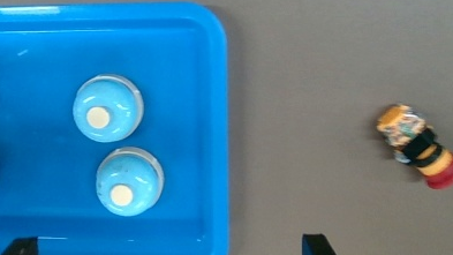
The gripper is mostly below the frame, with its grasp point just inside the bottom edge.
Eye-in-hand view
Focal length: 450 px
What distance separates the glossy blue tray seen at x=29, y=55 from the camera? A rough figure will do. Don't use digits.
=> Forty-three centimetres.
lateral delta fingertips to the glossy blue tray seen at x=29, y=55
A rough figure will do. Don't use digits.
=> Fifteen centimetres to the left.
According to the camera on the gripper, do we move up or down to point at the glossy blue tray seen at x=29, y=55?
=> Up.
